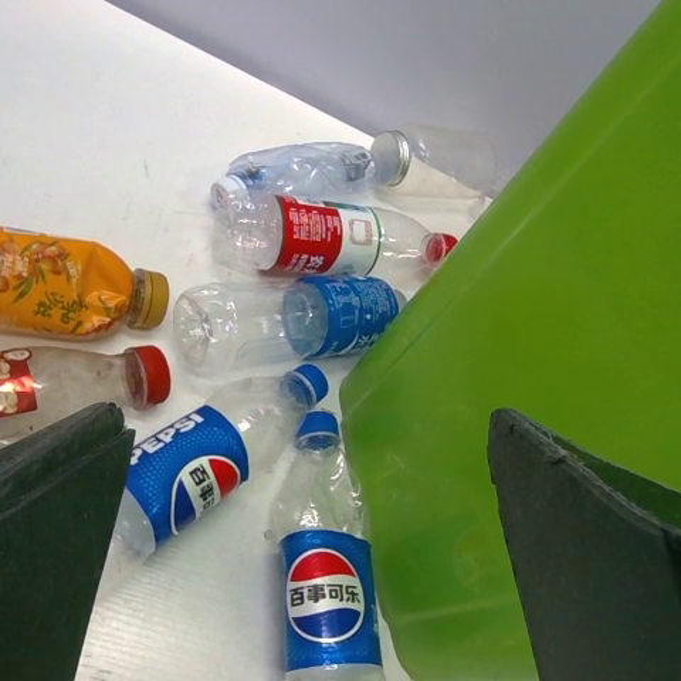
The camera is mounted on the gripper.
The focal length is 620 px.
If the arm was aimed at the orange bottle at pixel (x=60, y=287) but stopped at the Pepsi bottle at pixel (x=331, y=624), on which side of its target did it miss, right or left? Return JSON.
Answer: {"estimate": "right"}
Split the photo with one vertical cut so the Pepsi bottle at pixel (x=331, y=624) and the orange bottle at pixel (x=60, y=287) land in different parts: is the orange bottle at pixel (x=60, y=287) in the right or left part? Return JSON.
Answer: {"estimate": "left"}
